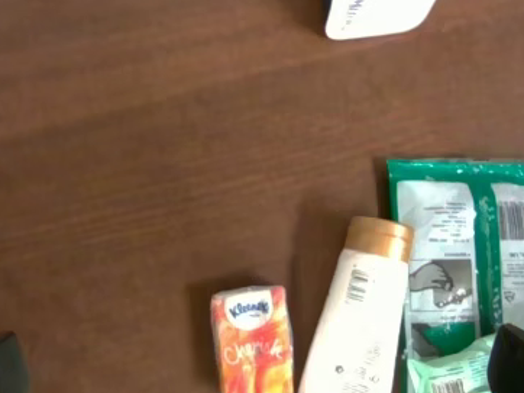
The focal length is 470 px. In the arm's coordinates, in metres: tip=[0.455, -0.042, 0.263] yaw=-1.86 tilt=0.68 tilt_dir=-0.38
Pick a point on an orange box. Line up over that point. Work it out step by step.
Orange box: at (251, 324)
Going straight down, the gripper lands at: (232, 311)
Gap right in the image ~ 0.013 m
Gap up in the image ~ -0.008 m
Image right, in the arm's axes = (cos(yaw), sin(yaw)) = (cos(-1.86), sin(-1.86)) = (-0.285, -0.958)
Image up, in the arm's axes = (-sin(yaw), cos(yaw)) = (0.958, -0.285)
Move = gap right * image right + gap up * image up = 0.013 * (-0.285, -0.958) + (-0.008) * (0.958, -0.285) = (-0.011, -0.010) m
Goal = tip + move = (0.455, -0.042) + (-0.011, -0.010) = (0.444, -0.052) m
Length of the move = sqrt((-0.011)**2 + (-0.010)**2) = 0.015 m
Already lined up (within 0.02 m)? 0.015 < 0.02, so yes
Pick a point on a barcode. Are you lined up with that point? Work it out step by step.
Barcode: at (517, 219)
Going straight down, the gripper lands at: (232, 311)
Gap right in the image ~ 0.227 m
Gap up in the image ~ 0.074 m
Image right, in the arm's axes = (cos(yaw), sin(yaw)) = (cos(-1.86), sin(-1.86)) = (-0.285, -0.958)
Image up, in the arm's axes = (-sin(yaw), cos(yaw)) = (0.958, -0.285)
Move = gap right * image right + gap up * image up = 0.227 * (-0.285, -0.958) + 0.074 * (0.958, -0.285) = (0.006, -0.239) m
Goal = tip + move = (0.455, -0.042) + (0.006, -0.239) = (0.461, -0.281) m
Length of the move = sqrt(0.006**2 + (-0.239)**2) = 0.239 m
Lined up (within 0.02 m)? 0.239 >= 0.02, so no
